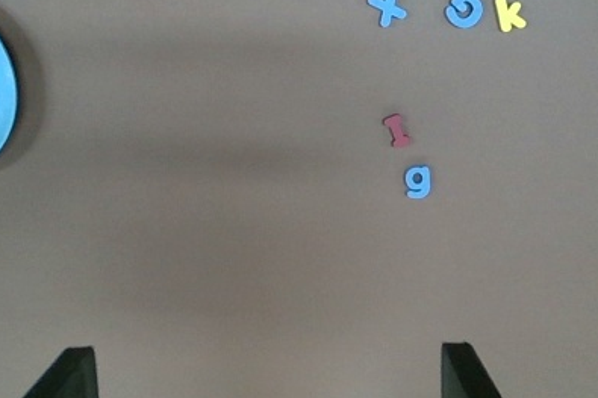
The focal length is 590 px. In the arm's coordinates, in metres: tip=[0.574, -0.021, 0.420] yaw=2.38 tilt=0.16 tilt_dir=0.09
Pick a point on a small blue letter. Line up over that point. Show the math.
Small blue letter: at (465, 0)
Where the gripper would land: (340, 98)
Gap right in the picture ≈ 0.115 m
Gap up in the picture ≈ 0.091 m
Picture right, in the arm's axes = (cos(yaw), sin(yaw)) = (cos(2.38), sin(2.38)) = (-0.724, 0.690)
Picture up, in the arm's axes = (-sin(yaw), cos(yaw)) = (-0.690, -0.724)
Move = gap right × picture right + gap up × picture up = 0.115 × (-0.724, 0.690) + 0.091 × (-0.690, -0.724) = (-0.146, 0.013) m
Target = tip + move = (0.574, -0.021) + (-0.146, 0.013) = (0.428, -0.008) m
Distance to move = √((-0.146)² + 0.013²) = 0.147 m
Already lined up (within 0.02 m)? 0.147 ≥ 0.02, so no
